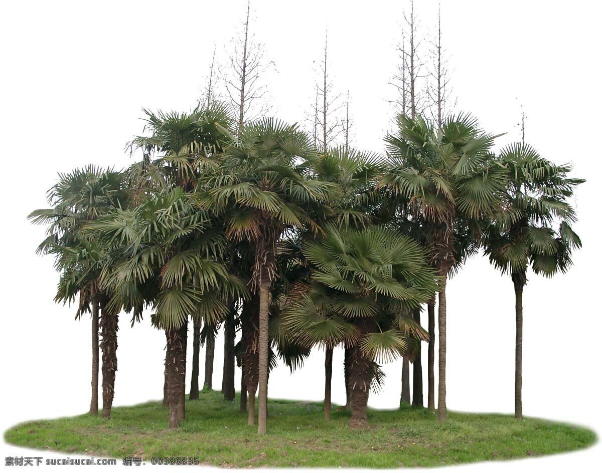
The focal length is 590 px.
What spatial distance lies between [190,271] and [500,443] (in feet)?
27.5

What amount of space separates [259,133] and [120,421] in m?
9.14

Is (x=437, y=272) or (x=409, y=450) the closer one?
(x=409, y=450)

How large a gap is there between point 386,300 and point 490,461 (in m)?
4.57

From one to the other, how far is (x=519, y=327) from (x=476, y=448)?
5.21 meters

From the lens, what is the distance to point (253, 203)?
14.2 metres

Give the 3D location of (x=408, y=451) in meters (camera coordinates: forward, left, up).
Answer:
(12.92, -2.34, -4.68)

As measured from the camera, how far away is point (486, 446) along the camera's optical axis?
13.5 m

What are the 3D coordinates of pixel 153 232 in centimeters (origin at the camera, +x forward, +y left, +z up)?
(1476, 366, 9)

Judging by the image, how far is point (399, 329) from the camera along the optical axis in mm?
15508

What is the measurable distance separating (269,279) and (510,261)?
6974 mm

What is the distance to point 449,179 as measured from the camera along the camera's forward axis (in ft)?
52.5

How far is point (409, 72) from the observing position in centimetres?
2183

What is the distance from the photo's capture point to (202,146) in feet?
55.7

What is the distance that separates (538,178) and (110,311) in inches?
502

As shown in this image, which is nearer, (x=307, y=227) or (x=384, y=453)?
(x=384, y=453)

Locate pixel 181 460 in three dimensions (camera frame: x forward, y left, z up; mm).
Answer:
(12586, 2539, -4754)

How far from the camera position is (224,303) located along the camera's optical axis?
1541 centimetres

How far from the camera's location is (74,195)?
18.0 m

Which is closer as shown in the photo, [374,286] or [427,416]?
[374,286]

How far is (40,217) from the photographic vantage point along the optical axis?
1848 centimetres
